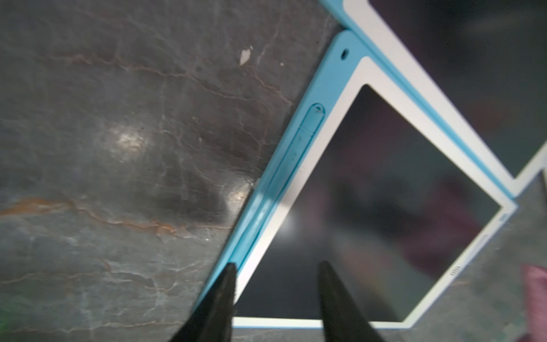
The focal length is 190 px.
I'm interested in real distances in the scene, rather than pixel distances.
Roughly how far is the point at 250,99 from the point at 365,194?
0.323ft

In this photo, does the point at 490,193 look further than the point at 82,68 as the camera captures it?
Yes

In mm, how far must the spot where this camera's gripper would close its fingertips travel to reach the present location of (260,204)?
36

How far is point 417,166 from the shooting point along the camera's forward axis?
0.14 metres

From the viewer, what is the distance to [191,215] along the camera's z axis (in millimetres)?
103

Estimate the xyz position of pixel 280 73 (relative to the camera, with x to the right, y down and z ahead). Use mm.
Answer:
(2, -41, 89)

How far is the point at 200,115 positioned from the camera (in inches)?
3.40

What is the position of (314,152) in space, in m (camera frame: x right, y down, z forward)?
(0.022, -0.008, 0.110)

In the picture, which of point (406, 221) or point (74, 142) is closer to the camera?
point (74, 142)

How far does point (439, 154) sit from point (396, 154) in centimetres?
4.1

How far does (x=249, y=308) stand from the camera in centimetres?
14.6

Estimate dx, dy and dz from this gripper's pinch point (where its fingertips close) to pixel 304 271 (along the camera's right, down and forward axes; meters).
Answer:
(0.023, 0.026, 0.054)

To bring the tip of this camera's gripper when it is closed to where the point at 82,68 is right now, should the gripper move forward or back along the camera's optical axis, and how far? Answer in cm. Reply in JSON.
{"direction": "back", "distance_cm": 2.6}

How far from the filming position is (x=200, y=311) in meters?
0.07

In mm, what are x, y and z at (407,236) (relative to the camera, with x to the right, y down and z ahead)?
(116, 58, 168)

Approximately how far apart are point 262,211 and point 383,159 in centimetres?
8.4

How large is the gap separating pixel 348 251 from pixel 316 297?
5.0 centimetres

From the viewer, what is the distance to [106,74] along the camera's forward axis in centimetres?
7.2

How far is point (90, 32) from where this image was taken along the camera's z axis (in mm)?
67

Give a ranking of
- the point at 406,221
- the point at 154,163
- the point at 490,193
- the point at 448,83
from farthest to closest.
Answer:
the point at 490,193
the point at 406,221
the point at 448,83
the point at 154,163

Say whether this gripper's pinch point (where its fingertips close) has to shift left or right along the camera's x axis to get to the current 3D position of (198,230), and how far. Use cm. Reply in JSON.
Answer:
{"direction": "left", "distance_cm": 4.3}

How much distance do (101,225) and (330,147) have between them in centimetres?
12.3

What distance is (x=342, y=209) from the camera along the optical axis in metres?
0.13

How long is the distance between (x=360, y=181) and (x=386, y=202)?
34 mm

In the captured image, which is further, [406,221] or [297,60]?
[406,221]

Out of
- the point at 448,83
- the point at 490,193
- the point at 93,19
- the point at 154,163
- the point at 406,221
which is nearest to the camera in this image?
the point at 93,19

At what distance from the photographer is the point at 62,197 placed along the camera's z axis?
83 mm
